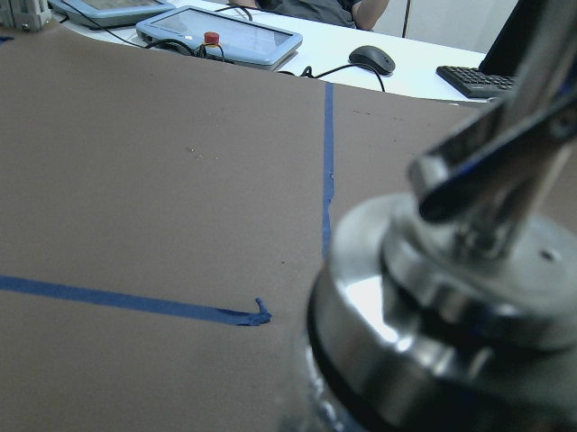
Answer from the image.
pixel [538, 381] depth value = 14 centimeters.
pixel [299, 346] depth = 25 centimeters.
more remote of pixel [88, 265] and pixel [392, 142] = Pixel [392, 142].
pixel [404, 296] camera distance = 17 centimeters.
sensor-to-pixel [398, 72] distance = 94 centimeters.
pixel [150, 114] observed depth = 42 centimeters.
pixel [392, 142] distance from pixel [538, 381] = 35 centimeters.
